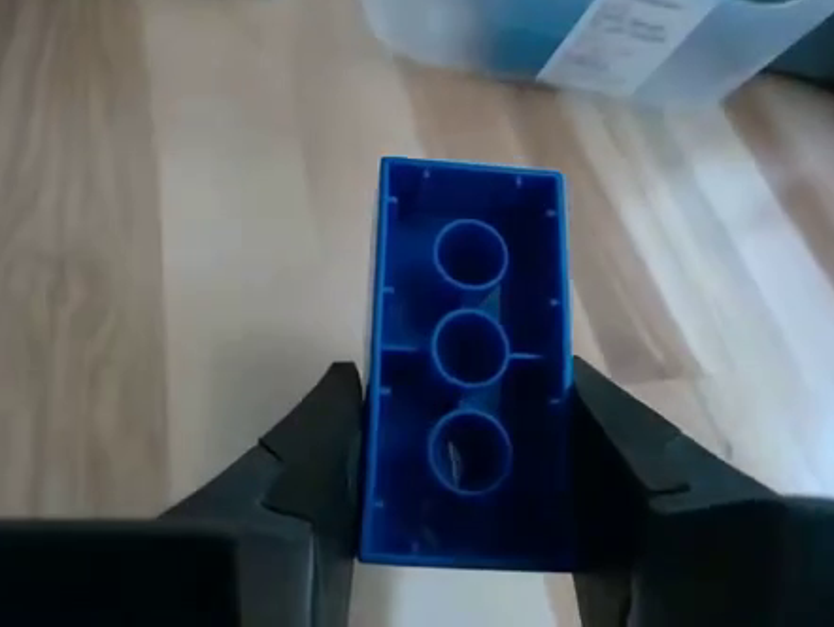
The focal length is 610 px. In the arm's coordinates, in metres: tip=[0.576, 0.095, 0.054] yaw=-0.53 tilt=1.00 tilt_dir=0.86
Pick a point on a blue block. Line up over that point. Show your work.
Blue block: pixel (467, 391)
Going straight down, the gripper lands at: (432, 393)
Error right in the picture ≈ 0.000 m
Error up in the picture ≈ -0.007 m
Picture right, in the arm's axes = (cos(yaw), sin(yaw)) = (cos(-0.53), sin(-0.53)) = (0.863, -0.506)
Picture up, in the arm's axes = (-sin(yaw), cos(yaw)) = (0.506, 0.863)
Move = error right × picture right + error up × picture up = 0.000 × (0.863, -0.506) + (-0.007) × (0.506, 0.863) = (-0.004, -0.006) m
Goal = tip + move = (0.576, 0.095) + (-0.004, -0.006) = (0.572, 0.089) m
Length of the move = √((-0.004)² + (-0.006)²) = 0.007 m
Lined up to begin with (within 0.02 m)? 0.007 < 0.02, so yes
